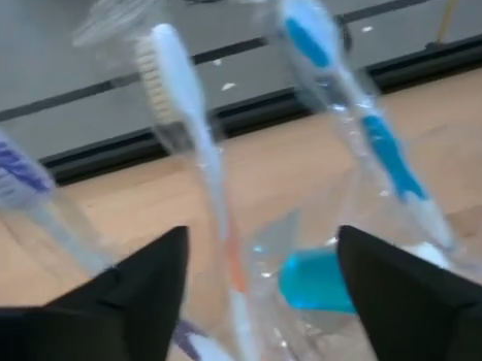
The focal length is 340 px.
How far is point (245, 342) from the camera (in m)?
0.20
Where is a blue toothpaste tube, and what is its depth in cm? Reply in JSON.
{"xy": [316, 279], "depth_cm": 17.0}
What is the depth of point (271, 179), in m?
0.26
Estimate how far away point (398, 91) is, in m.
0.28
